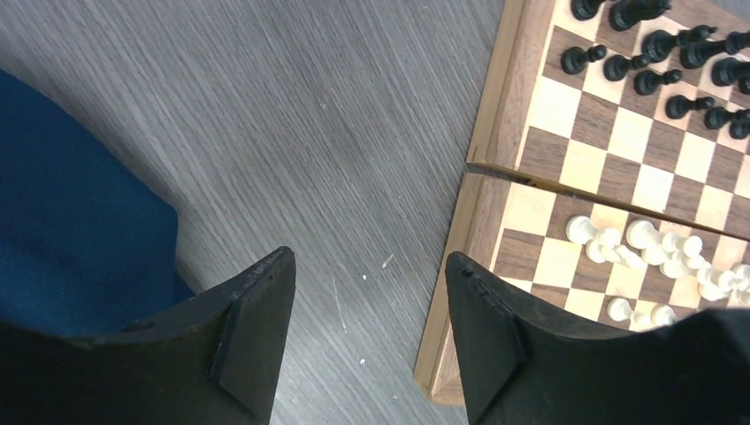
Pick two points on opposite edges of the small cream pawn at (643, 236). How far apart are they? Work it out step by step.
Real span ~ 2.0 cm
Opposite edges: (630, 225), (653, 244)
Span in the image = sqrt((653 - 630)**2 + (244 - 225)**2) = 30 px
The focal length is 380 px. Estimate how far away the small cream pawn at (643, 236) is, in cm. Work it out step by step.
Distance = focal length * real span / span in the image = 380 * 2.0 / 30 = 25.3 cm
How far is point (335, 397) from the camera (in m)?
0.242
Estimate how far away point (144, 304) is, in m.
0.165
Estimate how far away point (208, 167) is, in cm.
20.4
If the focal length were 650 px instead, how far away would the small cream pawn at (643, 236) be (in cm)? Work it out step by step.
Distance = focal length * real span / span in the image = 650 * 2.0 / 30 = 43.3 cm
